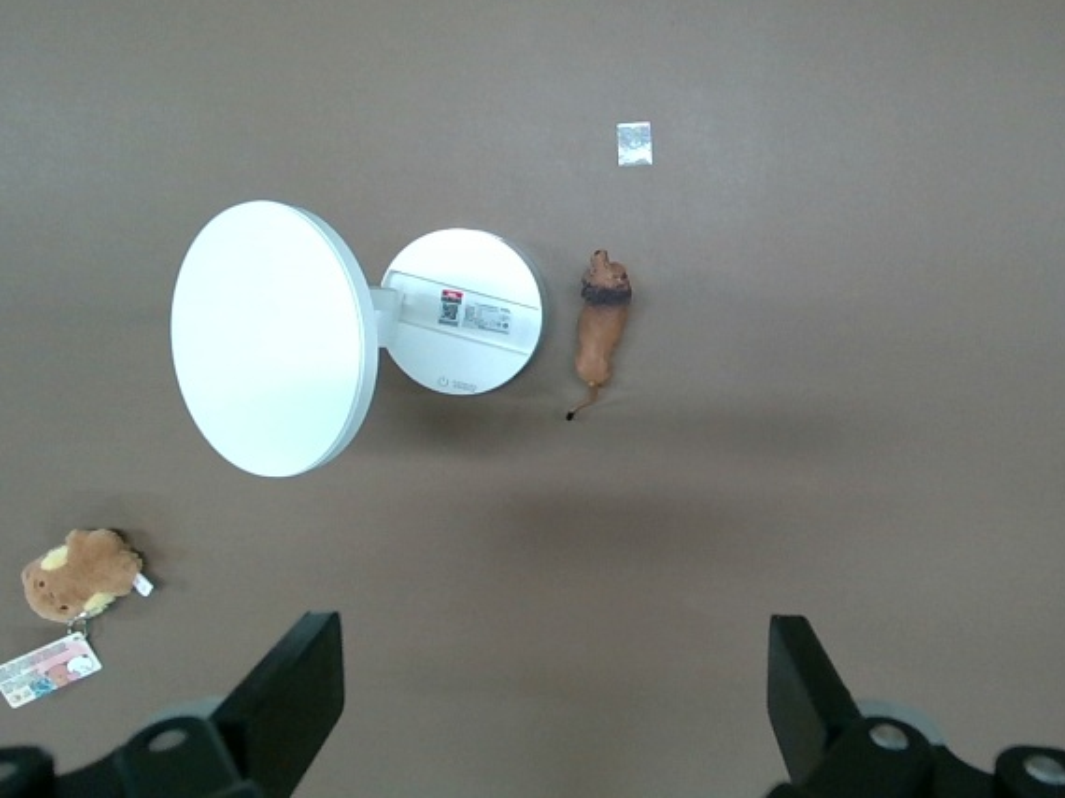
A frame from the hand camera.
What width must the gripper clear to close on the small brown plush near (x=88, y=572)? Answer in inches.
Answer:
2.2
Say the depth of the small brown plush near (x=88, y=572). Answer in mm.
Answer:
546
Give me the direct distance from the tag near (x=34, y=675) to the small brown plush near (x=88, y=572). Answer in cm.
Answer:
12.6
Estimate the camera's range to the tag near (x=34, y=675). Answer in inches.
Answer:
23.1
